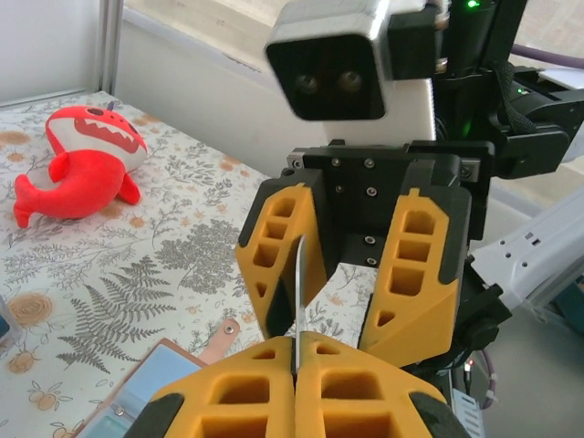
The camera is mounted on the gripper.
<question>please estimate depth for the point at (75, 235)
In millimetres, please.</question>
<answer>approximately 438 millimetres</answer>
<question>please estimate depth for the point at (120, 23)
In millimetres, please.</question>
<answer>approximately 744 millimetres</answer>
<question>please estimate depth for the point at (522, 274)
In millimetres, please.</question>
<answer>approximately 379 millimetres</answer>
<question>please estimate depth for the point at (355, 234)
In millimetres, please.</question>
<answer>approximately 187 millimetres</answer>
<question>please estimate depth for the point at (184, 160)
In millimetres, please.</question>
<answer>approximately 669 millimetres</answer>
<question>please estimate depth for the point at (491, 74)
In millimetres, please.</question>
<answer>approximately 205 millimetres</answer>
